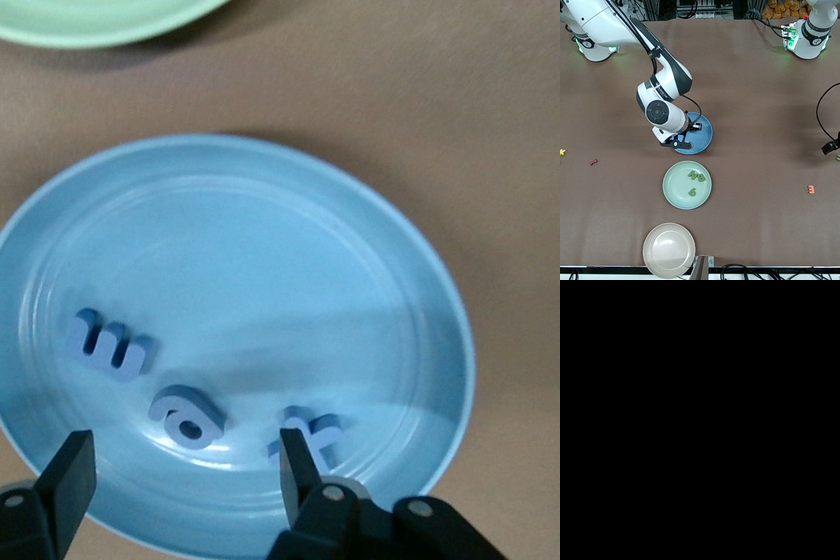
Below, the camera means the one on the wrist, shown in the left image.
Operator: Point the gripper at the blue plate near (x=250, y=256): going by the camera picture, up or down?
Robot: up
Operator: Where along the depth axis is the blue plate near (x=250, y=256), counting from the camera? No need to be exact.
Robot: 18 cm
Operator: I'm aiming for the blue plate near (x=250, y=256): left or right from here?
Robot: right
